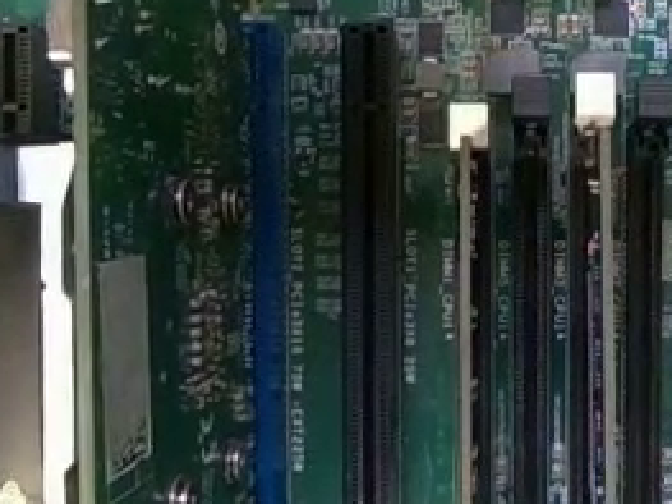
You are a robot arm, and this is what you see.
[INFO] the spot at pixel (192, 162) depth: 0.149 meters.
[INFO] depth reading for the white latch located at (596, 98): 0.157 meters.
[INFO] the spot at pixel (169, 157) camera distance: 0.141 meters.
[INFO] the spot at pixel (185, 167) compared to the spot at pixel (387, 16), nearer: The spot at pixel (185, 167).
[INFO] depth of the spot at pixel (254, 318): 0.177 meters.
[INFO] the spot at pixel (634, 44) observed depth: 0.175 meters.
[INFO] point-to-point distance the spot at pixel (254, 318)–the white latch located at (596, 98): 0.069 meters.
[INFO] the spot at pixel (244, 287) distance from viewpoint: 0.173 meters.
